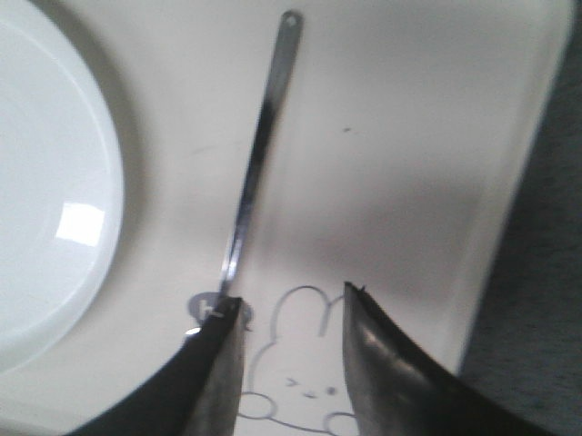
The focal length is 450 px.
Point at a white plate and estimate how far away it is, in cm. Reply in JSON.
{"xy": [61, 183], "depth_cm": 20.3}
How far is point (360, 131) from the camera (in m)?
0.200
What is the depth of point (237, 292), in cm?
21.1
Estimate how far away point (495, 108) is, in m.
0.197
